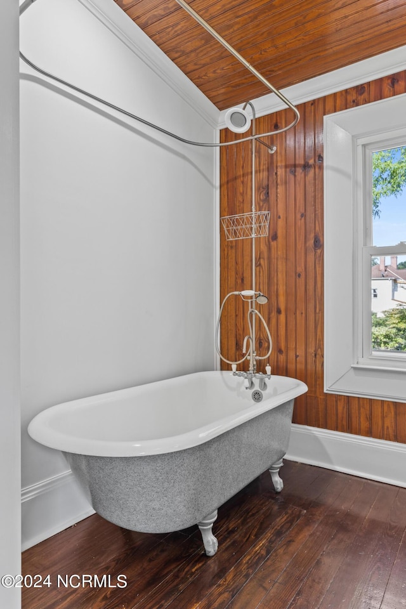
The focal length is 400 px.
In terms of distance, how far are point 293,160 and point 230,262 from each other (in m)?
0.84

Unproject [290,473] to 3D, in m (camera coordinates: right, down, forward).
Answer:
(0.54, 1.05, 2.50)

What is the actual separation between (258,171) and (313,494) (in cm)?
215

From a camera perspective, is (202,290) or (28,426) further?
(202,290)

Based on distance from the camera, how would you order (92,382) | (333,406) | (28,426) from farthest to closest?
(333,406)
(92,382)
(28,426)

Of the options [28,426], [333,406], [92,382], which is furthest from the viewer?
[333,406]

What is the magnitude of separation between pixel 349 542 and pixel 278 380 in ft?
3.03

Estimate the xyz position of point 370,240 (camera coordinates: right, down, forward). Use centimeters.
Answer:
(107, -41, 255)

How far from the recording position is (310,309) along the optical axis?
2.67 m

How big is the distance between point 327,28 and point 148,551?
2.79 m

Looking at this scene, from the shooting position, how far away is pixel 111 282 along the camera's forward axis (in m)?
2.26

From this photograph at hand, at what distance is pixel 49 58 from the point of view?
1.96 m

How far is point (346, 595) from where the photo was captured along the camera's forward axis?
4.72 feet

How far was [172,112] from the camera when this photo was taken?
2.74 metres

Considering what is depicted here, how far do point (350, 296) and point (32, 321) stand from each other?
1.85 metres

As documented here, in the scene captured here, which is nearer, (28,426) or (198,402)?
(28,426)

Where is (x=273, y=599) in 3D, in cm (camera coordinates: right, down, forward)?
(25, 105, 142)

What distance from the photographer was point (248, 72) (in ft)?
8.71

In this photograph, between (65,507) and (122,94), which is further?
(122,94)

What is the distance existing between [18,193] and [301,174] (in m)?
2.47

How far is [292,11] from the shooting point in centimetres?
215

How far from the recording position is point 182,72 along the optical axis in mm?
2736

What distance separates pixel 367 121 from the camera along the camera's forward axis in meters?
2.45
